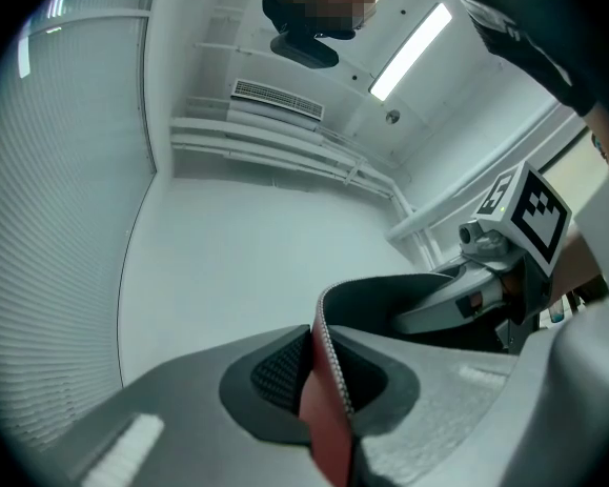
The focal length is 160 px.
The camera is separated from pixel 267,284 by 1179 millimeters.
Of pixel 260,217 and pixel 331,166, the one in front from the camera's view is pixel 260,217.
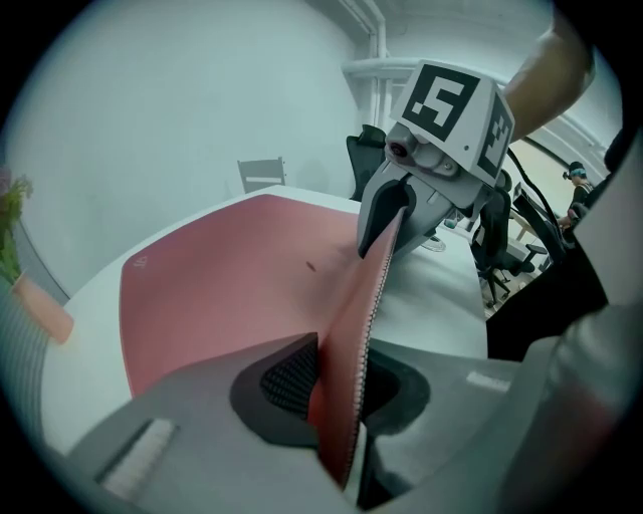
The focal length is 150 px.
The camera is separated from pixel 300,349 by 78 millimeters.
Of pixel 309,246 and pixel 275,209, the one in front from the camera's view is pixel 309,246.
